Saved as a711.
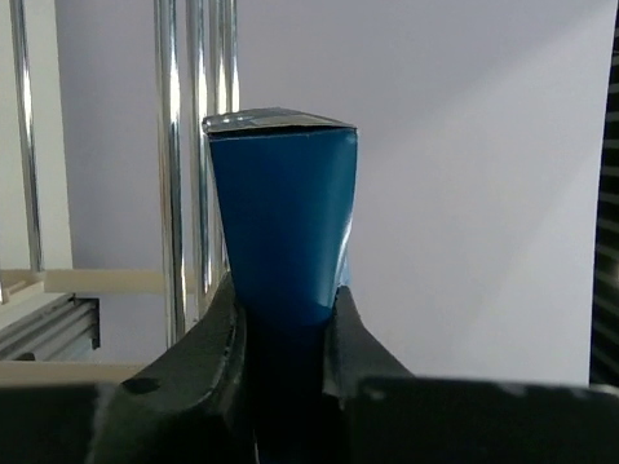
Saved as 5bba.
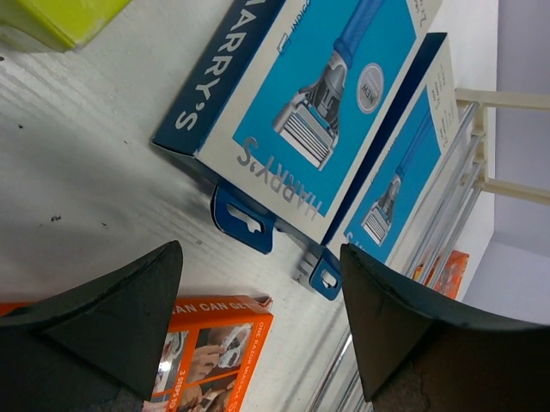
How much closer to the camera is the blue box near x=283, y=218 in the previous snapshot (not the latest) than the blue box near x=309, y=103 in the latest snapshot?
6 cm
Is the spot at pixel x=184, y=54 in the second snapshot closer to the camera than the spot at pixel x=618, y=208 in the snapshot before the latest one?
yes
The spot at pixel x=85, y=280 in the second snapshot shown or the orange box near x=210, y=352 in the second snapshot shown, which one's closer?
the spot at pixel x=85, y=280 in the second snapshot shown
